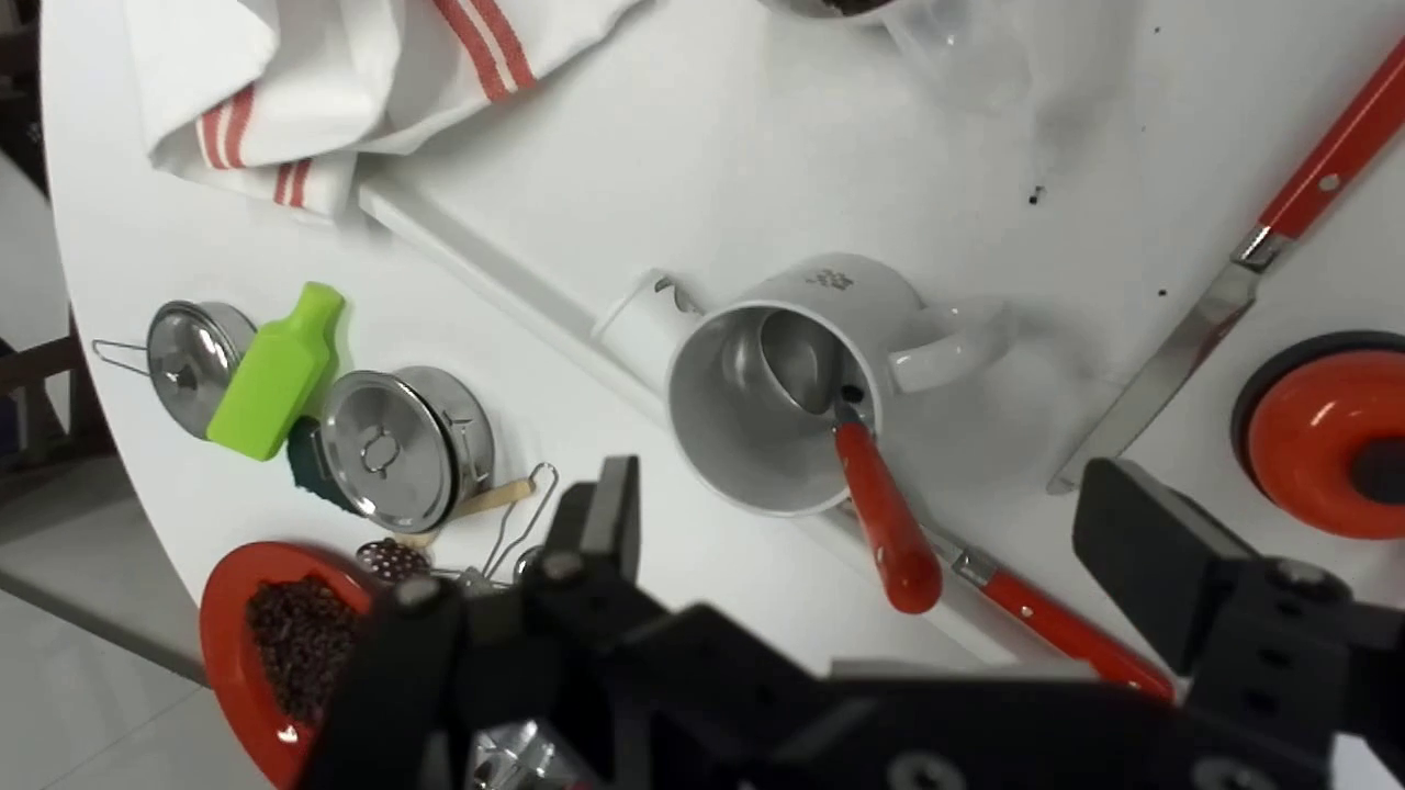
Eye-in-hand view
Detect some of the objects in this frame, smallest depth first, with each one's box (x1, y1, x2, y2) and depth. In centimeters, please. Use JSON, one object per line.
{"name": "red handled knife", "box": [1048, 38, 1405, 494], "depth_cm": 25.6}
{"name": "red pot lid", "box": [1247, 350, 1405, 539], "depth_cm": 26.6}
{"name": "clear plastic cup", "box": [761, 0, 1032, 113], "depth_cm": 30.8}
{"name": "white mug", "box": [665, 253, 1016, 517], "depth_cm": 34.4}
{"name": "white mug", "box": [591, 269, 702, 393], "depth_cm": 36.7}
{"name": "striped white towel", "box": [125, 0, 638, 217], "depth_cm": 40.0}
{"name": "small metal pot", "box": [321, 366, 494, 533], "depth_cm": 45.4}
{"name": "green silicone brush", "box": [206, 282, 345, 461], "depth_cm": 48.6}
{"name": "small metal pot", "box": [91, 301, 256, 439], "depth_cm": 52.1}
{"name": "red bowl", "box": [200, 542, 371, 790], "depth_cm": 64.7}

